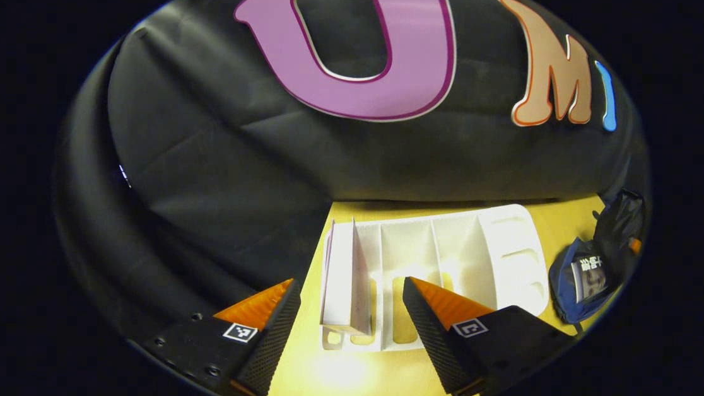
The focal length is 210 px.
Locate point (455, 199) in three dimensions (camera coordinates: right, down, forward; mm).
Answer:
(250, 6, 445)

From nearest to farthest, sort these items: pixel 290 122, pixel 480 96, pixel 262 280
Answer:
pixel 480 96
pixel 290 122
pixel 262 280

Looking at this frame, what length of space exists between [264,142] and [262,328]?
1.064ft

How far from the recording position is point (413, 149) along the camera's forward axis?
1.038 ft

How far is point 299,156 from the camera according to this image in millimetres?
350

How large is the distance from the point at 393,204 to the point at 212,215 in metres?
0.461

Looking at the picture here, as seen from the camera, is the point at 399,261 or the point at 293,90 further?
the point at 399,261

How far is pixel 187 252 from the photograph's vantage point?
1.099ft

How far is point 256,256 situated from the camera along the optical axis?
19.52 inches

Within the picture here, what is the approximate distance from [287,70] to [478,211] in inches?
14.04

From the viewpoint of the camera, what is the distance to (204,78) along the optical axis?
0.184 m

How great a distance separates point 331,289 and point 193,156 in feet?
1.072

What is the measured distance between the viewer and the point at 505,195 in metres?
0.400

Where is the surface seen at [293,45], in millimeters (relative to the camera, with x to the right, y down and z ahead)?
(-70, -208, 168)

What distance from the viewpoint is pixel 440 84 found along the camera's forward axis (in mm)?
161

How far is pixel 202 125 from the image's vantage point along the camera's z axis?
243 millimetres

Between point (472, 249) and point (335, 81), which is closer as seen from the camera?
point (335, 81)

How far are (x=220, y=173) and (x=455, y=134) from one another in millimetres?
420

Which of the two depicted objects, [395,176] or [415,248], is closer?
[415,248]

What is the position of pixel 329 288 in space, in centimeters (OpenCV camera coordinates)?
(-2.2, 10.4, 18.4)

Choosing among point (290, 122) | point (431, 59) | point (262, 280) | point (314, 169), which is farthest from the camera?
point (262, 280)

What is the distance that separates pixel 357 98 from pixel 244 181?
279 millimetres

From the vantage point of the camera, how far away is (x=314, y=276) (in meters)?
0.434
